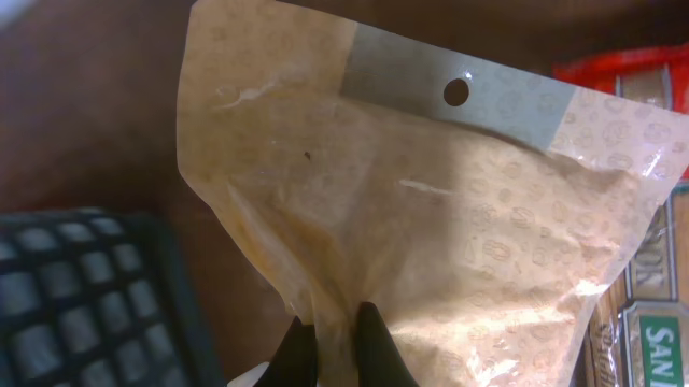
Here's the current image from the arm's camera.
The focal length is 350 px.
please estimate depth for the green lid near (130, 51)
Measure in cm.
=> Not visible
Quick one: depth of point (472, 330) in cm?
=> 16.0 centimetres
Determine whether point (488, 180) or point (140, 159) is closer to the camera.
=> Point (488, 180)
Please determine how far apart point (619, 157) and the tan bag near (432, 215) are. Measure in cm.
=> 8.1 centimetres
